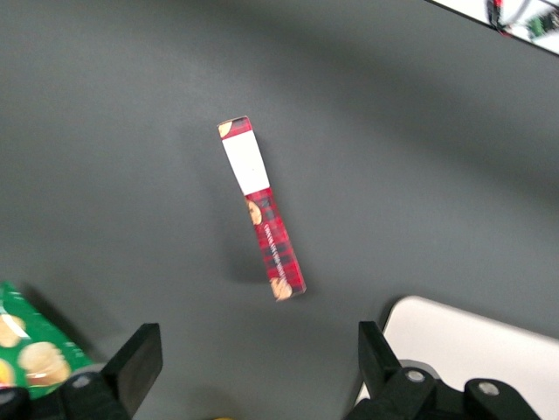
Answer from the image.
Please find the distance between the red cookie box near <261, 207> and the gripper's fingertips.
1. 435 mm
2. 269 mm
2.
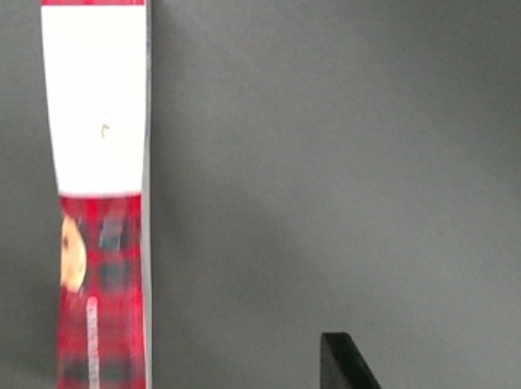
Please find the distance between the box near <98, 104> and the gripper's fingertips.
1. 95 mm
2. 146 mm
1.
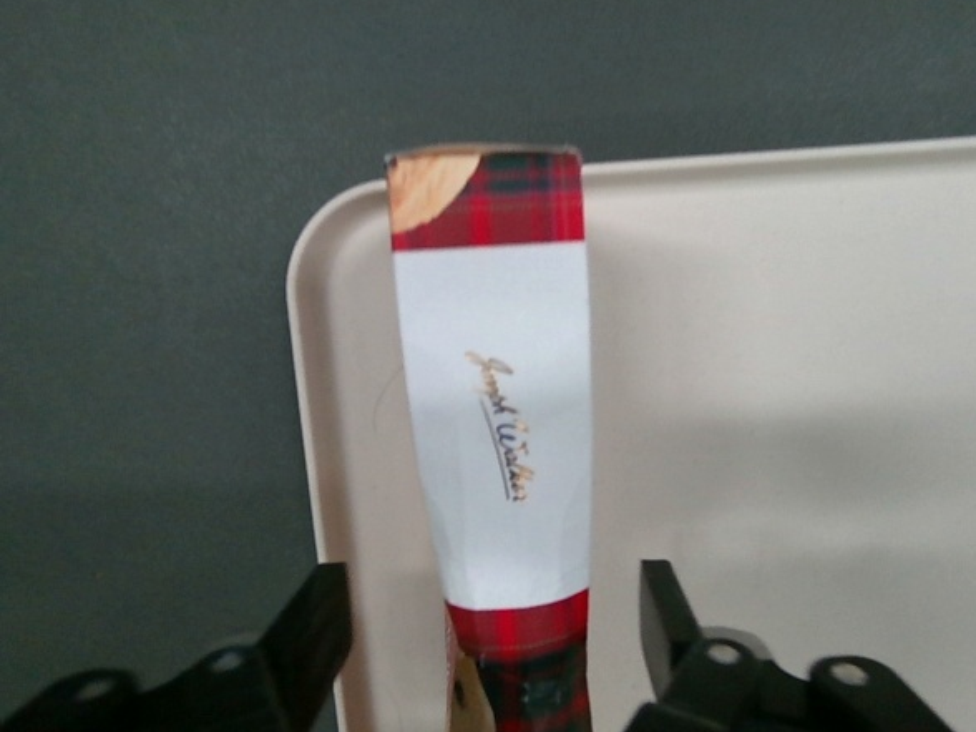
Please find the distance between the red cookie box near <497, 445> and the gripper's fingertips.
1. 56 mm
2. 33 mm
1.
